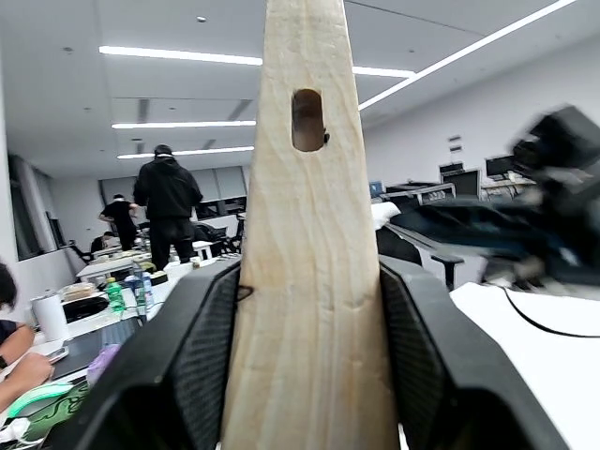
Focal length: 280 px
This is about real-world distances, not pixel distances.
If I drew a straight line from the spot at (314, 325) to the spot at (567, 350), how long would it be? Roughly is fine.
64 cm.
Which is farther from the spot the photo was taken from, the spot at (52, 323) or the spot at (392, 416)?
The spot at (52, 323).
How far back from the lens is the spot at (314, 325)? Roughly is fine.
7 cm.
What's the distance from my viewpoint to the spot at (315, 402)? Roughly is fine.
7 cm.
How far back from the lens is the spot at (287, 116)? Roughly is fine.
10 cm.
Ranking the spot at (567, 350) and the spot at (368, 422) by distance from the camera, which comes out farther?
The spot at (567, 350).
